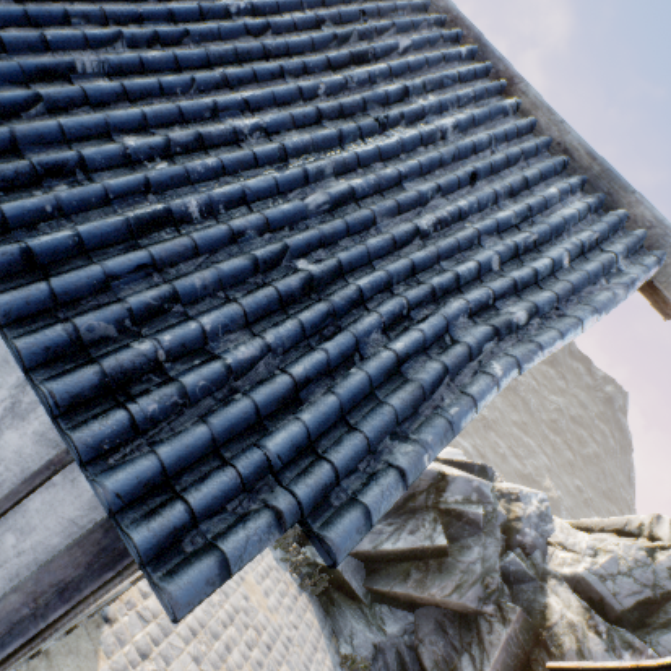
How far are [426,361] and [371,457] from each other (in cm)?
60

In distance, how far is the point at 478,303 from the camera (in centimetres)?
274

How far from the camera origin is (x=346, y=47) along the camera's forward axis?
3539 mm

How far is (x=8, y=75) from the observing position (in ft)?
7.37

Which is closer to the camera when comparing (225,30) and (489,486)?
(225,30)

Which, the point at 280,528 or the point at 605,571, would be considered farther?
the point at 605,571

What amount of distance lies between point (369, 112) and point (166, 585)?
9.41ft

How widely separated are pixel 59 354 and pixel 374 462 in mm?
1230

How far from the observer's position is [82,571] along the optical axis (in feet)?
8.15

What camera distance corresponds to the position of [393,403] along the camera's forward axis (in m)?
2.19

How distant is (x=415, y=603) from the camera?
11.0 metres

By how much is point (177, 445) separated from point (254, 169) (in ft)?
5.01

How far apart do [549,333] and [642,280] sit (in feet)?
3.78

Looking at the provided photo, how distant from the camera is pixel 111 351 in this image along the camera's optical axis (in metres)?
1.83

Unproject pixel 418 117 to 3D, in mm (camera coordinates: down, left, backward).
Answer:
(-1414, -532, -3444)

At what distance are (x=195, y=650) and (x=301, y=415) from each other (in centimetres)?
578

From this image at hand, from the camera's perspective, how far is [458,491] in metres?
12.2

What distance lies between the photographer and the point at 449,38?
13.3ft

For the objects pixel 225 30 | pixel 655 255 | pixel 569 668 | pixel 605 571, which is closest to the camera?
pixel 225 30

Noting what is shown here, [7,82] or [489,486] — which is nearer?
[7,82]

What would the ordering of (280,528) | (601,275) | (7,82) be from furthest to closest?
(601,275) → (7,82) → (280,528)

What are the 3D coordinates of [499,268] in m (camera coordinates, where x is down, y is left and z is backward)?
(-0.38, -0.93, -3.04)

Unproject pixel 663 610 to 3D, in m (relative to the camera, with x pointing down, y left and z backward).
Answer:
(5.41, -6.42, -10.54)
